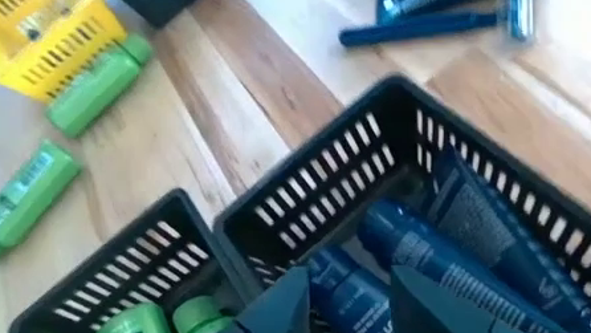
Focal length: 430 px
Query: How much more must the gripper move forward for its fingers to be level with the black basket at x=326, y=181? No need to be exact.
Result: 11 centimeters ahead.
